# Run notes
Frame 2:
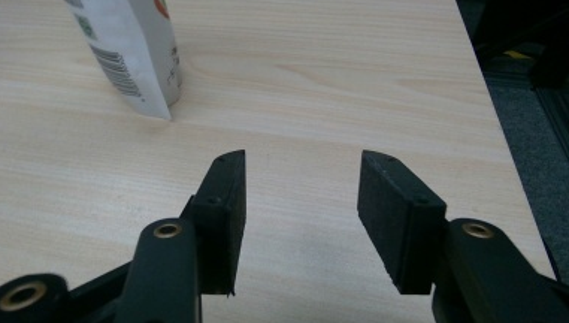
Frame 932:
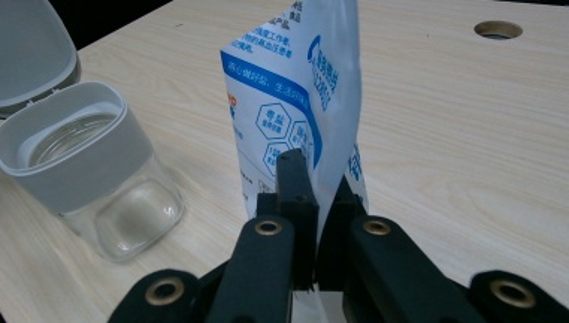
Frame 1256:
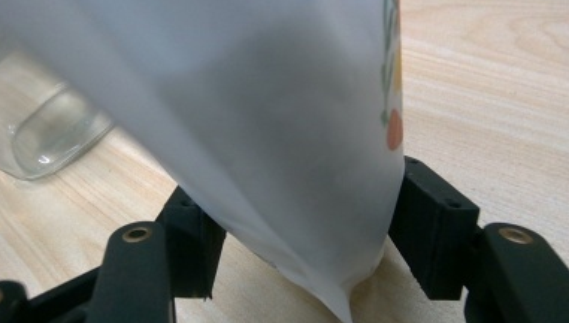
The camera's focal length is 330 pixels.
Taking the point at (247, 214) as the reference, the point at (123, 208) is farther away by 0.085 m.
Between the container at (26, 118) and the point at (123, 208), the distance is 0.061 m.
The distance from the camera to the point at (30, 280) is 0.135 m.
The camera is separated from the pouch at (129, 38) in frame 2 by 0.160 m.
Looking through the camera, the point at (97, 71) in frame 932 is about 0.454 m away.
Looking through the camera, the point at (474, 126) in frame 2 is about 0.198 m away.
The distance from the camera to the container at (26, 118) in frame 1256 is 0.145 m.
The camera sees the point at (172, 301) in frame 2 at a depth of 0.050 m.
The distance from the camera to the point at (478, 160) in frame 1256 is 0.123 m.
